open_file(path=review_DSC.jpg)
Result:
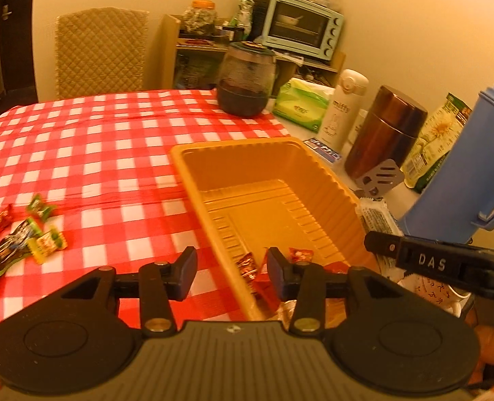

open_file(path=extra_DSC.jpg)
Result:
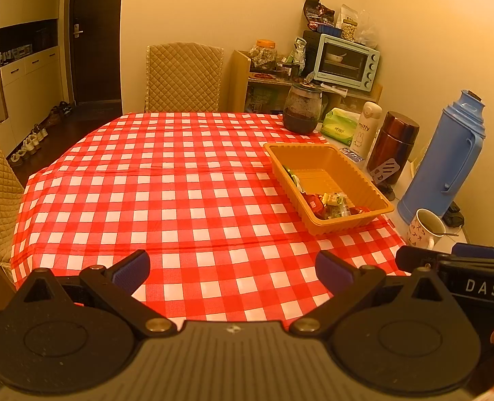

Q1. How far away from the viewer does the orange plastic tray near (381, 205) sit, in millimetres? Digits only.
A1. 491

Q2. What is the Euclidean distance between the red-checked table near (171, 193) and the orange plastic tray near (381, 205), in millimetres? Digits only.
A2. 441

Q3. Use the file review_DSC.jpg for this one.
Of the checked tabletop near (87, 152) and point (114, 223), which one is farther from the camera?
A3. checked tabletop near (87, 152)

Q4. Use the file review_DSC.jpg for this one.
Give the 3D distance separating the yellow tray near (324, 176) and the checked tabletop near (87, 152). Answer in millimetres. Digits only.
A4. 379

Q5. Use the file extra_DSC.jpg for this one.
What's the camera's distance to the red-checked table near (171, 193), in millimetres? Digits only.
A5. 501

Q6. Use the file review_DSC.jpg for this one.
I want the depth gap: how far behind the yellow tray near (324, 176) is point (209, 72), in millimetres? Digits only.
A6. 939

